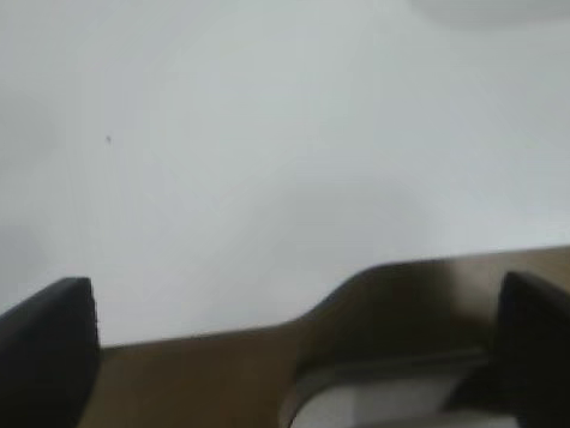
Q1. Estimate the distance from the camera to pixel 535,191.
A1. Somewhere near 335 millimeters.

Q2. Quick check: how far is pixel 265,85 from pixel 535,191?
A2. Close to 159 millimeters.

Q3. Could you estimate how far pixel 184,164 is from the camera?
A3. 318 millimeters, roughly.

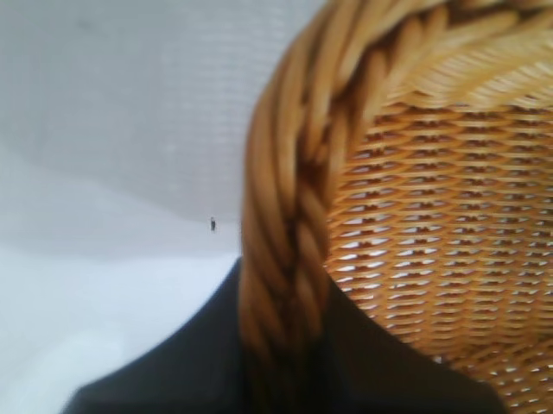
Q4. Estimate the distance from the camera to pixel 223,47.
A4. Somewhere near 207 millimeters.

Q5. Quick check: how far is pixel 223,47 from pixel 229,216?
A5. Close to 88 millimeters.

Q6. Could you estimate how far pixel 229,216 is from the camera?
A6. 241 millimeters, roughly.

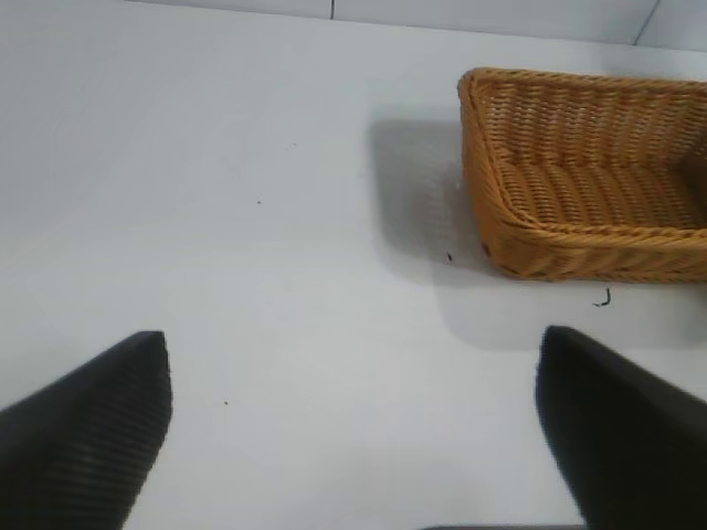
Q7. Estimate the distance from the camera to pixel 623,240.
A7. Somewhere near 381 millimeters.

Q8. Quick check: how far is pixel 535,250 from pixel 623,240?
A8. Close to 57 millimeters.

Q9. Could you estimate how far pixel 535,250 is from the camera?
A9. 398 millimeters, roughly.

